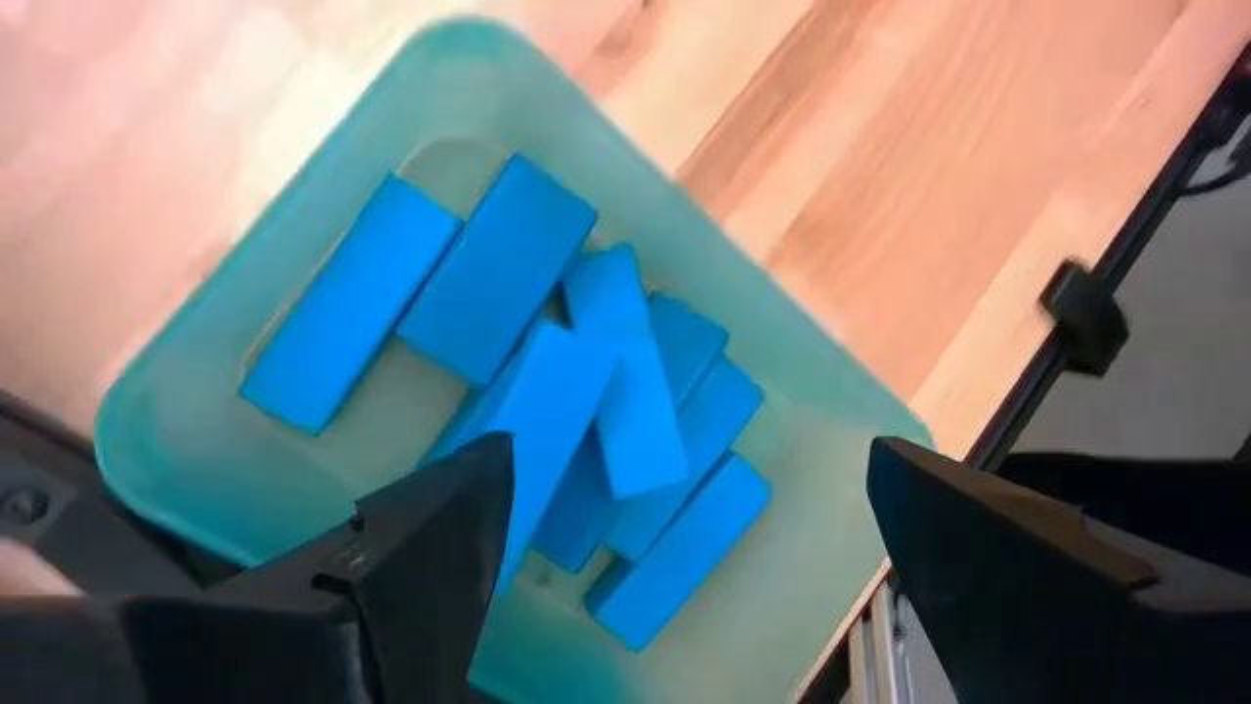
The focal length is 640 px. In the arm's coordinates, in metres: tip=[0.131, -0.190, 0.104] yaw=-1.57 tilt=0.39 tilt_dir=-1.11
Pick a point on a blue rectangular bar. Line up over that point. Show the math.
Blue rectangular bar: at (540, 399)
Going straight down, the gripper lands at: (583, 388)
Gap right in the image ≈ -0.012 m
Gap up in the image ≈ -0.002 m
Image right, in the arm's axes = (cos(yaw), sin(yaw)) = (cos(-1.57), sin(-1.57)) = (0.001, -1.000)
Image up, in the arm's axes = (-sin(yaw), cos(yaw)) = (1.000, 0.001)
Move = gap right × image right + gap up × image up = -0.012 × (0.001, -1.000) + (-0.002) × (1.000, 0.001) = (-0.002, 0.012) m
Target = tip + move = (0.131, -0.190) + (-0.002, 0.012) = (0.129, -0.178) m
Distance to move = √((-0.002)² + 0.012²) = 0.012 m
Already lined up (within 0.02 m)? 0.012 < 0.02, so yes
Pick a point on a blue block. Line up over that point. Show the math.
Blue block: at (323, 345)
Going straight down, the gripper lands at: (583, 388)
Gap right in the image ≈ -0.066 m
Gap up in the image ≈ 0.011 m
Image right, in the arm's axes = (cos(yaw), sin(yaw)) = (cos(-1.57), sin(-1.57)) = (0.001, -1.000)
Image up, in the arm's axes = (-sin(yaw), cos(yaw)) = (1.000, 0.001)
Move = gap right × image right + gap up × image up = -0.066 × (0.001, -1.000) + 0.011 × (1.000, 0.001) = (0.011, 0.066) m
Target = tip + move = (0.131, -0.190) + (0.011, 0.066) = (0.142, -0.124) m
Distance to move = √(0.011² + 0.066²) = 0.067 m
Already lined up (within 0.02 m)? 0.067 ≥ 0.02, so no
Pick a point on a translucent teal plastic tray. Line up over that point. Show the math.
Translucent teal plastic tray: at (245, 485)
Going straight down, the gripper lands at: (583, 388)
Gap right in the image ≈ -0.086 m
Gap up in the image ≈ -0.023 m
Image right, in the arm's axes = (cos(yaw), sin(yaw)) = (cos(-1.57), sin(-1.57)) = (0.001, -1.000)
Image up, in the arm's axes = (-sin(yaw), cos(yaw)) = (1.000, 0.001)
Move = gap right × image right + gap up × image up = -0.086 × (0.001, -1.000) + (-0.023) × (1.000, 0.001) = (-0.023, 0.086) m
Target = tip + move = (0.131, -0.190) + (-0.023, 0.086) = (0.108, -0.104) m
Distance to move = √((-0.023)² + 0.086²) = 0.089 m
Already lined up (within 0.02 m)? 0.089 ≥ 0.02, so no
